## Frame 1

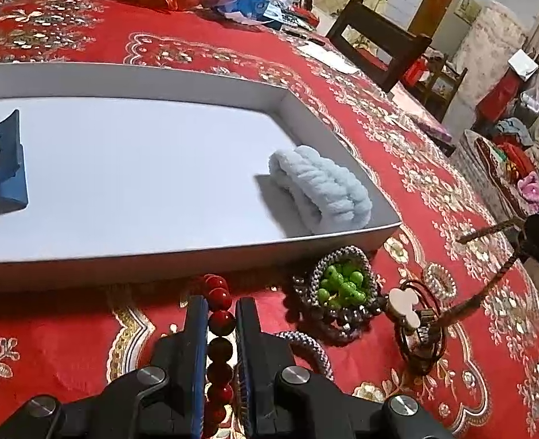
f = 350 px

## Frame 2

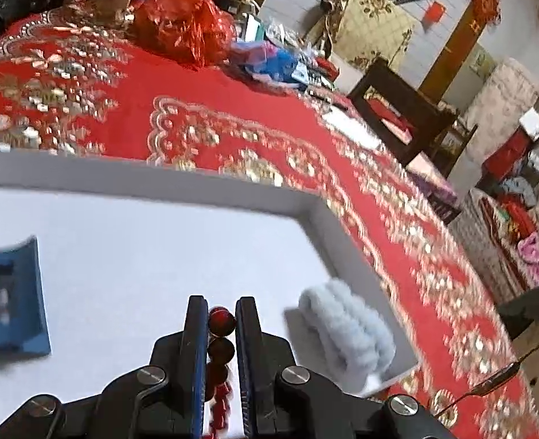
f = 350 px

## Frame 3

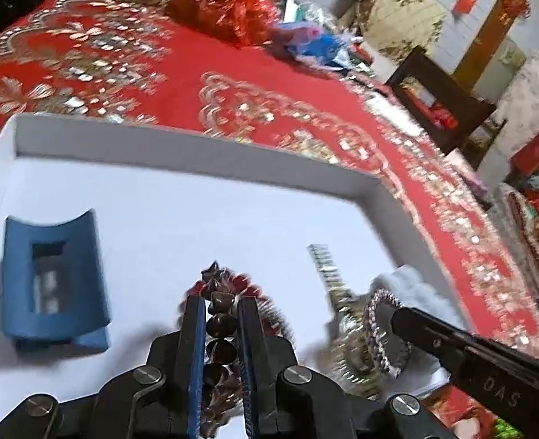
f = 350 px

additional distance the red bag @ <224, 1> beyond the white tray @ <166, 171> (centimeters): 31.1
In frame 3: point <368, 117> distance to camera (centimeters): 63.3
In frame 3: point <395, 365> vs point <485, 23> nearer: point <395, 365>
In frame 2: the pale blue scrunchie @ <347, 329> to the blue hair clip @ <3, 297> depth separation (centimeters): 8.2
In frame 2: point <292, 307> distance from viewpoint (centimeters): 28.6
